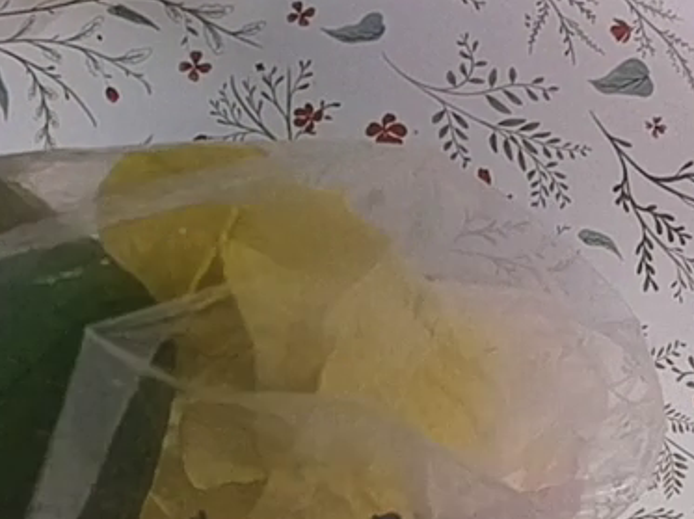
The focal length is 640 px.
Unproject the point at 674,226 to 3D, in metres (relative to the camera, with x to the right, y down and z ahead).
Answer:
(0.158, -0.014, 0.279)

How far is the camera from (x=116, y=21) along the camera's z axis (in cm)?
27.6

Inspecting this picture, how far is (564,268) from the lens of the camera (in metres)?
0.280

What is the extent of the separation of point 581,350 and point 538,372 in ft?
0.082

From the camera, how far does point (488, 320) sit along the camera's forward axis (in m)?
0.286

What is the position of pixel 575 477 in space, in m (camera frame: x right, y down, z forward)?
(0.114, 0.108, 0.289)

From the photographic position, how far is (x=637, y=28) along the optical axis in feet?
0.914

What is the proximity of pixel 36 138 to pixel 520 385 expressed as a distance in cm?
25.5

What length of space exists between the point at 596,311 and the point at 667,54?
0.131 m

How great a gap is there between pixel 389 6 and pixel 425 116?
0.055 m

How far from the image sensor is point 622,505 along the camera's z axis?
0.923 ft

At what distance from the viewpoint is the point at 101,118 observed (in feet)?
0.906

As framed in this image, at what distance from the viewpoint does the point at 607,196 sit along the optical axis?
279mm

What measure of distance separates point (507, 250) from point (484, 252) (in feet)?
0.034

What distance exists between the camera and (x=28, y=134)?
0.275 m

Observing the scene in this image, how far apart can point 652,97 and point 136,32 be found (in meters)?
0.251

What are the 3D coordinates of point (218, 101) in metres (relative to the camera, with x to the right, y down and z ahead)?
(-0.058, -0.071, 0.277)

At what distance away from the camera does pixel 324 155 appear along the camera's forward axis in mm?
275
